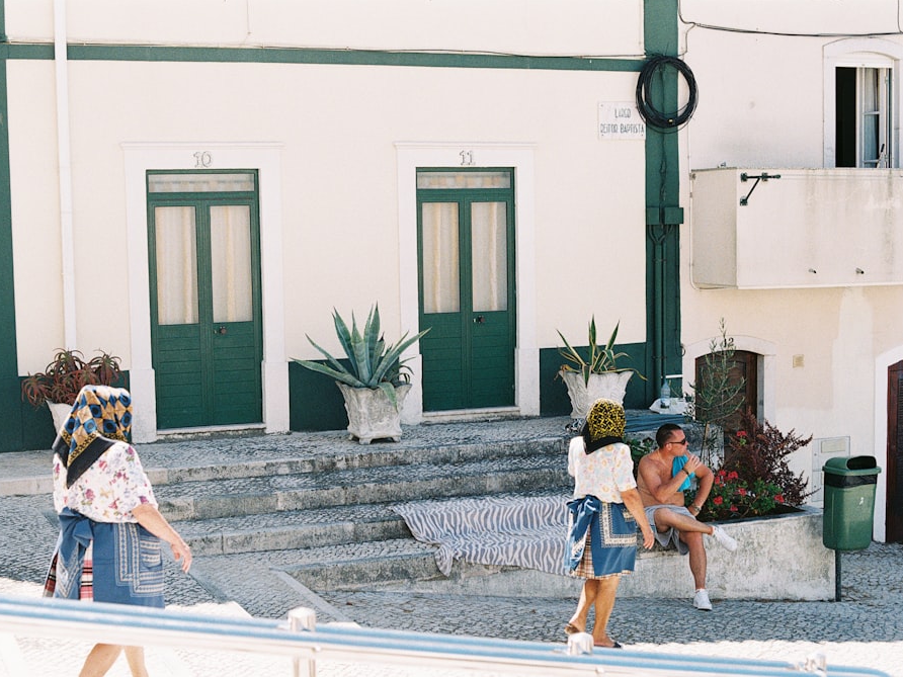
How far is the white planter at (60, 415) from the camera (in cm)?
1077.3
